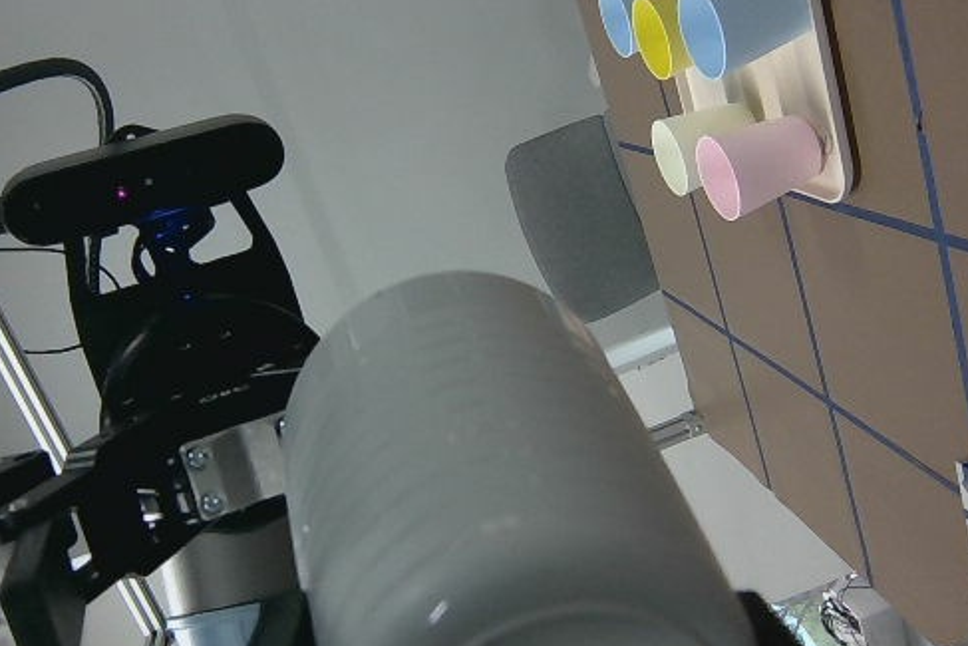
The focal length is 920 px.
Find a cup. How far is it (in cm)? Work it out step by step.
Pixel: (752, 163)
Opposite edges: (702, 186), (814, 130)
Apparent span = sqrt((814 - 702)^2 + (186 - 130)^2) = 125 px
Physical span ≈ 10.1 cm
Distance from the camera = focal length * physical span / apparent span = 920 * 10.1 / 125 = 74.3 cm
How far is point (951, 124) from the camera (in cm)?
59.4
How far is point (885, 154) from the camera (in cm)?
67.9
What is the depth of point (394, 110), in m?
2.22
